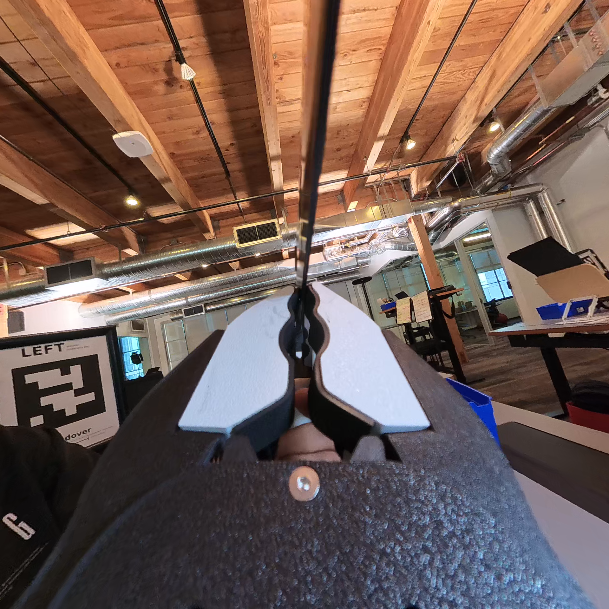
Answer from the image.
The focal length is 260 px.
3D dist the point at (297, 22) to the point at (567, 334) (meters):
3.01
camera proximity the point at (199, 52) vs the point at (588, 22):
point at (199, 52)
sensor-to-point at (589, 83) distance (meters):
2.33
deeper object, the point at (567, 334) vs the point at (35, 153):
point at (35, 153)
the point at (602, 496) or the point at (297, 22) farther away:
point at (297, 22)
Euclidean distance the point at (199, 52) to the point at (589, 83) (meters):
3.46
